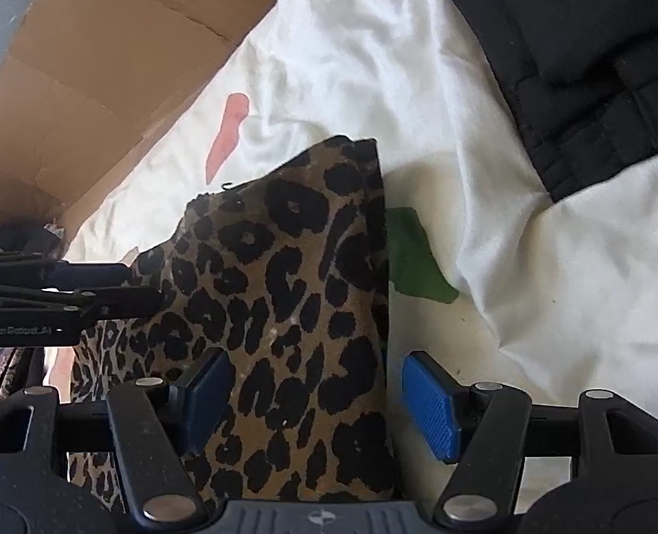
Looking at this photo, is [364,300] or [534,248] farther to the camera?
[364,300]

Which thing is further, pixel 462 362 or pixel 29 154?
pixel 29 154

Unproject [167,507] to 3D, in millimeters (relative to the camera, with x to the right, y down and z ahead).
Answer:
(-20, 30, 57)

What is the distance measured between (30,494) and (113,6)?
19.98 inches

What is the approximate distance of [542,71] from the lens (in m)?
0.168

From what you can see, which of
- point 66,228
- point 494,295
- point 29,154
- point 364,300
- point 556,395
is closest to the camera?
point 556,395

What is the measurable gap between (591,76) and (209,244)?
204 mm

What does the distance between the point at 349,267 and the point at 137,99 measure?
0.477m

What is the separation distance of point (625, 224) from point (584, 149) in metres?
0.032

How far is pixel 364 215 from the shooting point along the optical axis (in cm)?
21.2

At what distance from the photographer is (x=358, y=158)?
0.227 m

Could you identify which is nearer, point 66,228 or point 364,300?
point 364,300

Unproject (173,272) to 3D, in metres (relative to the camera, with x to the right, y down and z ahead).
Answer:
(-0.090, 0.004, 0.285)

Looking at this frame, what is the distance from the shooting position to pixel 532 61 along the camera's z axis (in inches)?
7.02

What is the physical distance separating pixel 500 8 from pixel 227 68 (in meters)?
0.298

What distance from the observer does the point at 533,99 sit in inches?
7.00

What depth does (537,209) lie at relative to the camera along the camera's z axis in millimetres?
180

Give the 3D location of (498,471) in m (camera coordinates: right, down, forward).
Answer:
(0.024, 0.029, 0.066)

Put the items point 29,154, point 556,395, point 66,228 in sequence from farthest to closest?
point 66,228 → point 29,154 → point 556,395

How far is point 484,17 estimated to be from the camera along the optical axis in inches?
8.19

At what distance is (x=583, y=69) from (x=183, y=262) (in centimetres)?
22.4

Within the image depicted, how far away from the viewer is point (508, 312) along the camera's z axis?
0.551 ft

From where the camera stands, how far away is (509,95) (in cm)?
20.1
